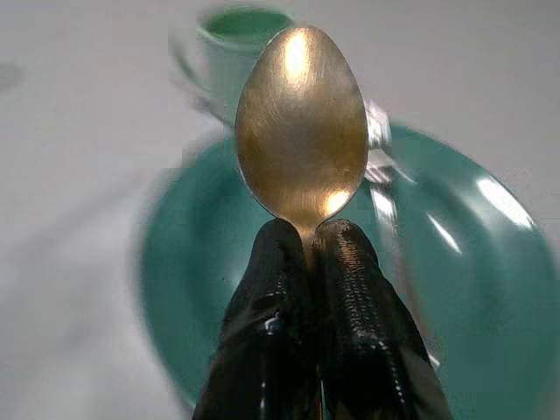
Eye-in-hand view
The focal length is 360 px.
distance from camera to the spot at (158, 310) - 17.2 centimetres
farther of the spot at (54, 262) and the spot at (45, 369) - The spot at (54, 262)
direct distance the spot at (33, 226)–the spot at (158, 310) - 12.1 centimetres
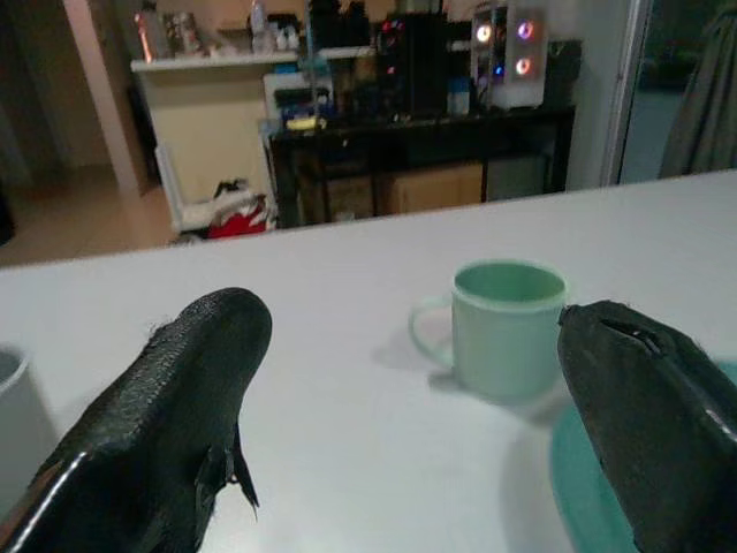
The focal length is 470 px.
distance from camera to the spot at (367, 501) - 25.4 centimetres
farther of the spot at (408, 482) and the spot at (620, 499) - The spot at (408, 482)
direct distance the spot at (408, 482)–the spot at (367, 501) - 2.6 centimetres
